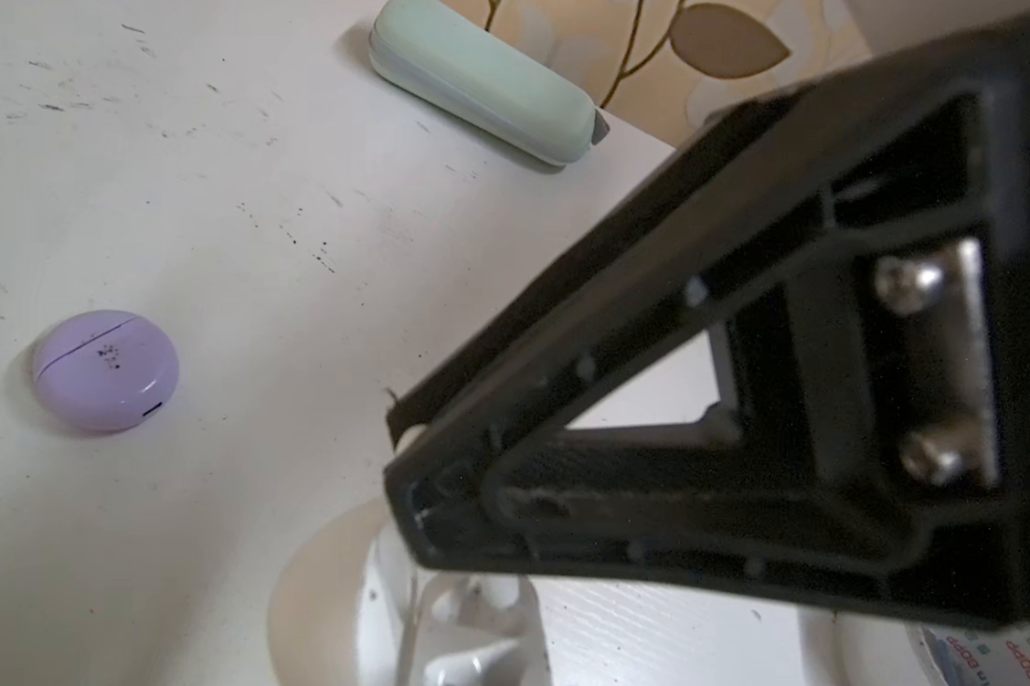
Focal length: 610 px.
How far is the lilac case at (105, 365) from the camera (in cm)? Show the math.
Physical span ≈ 4.7 cm
Opposite edges: (105, 311), (105, 431)
Apparent span = 431 − 311 = 120 px
Distance = focal length × physical span ÷ apparent span = 610 × 4.7 ÷ 120 = 23.9 cm
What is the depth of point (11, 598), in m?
0.20
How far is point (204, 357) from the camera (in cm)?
27.9
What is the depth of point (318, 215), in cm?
35.9
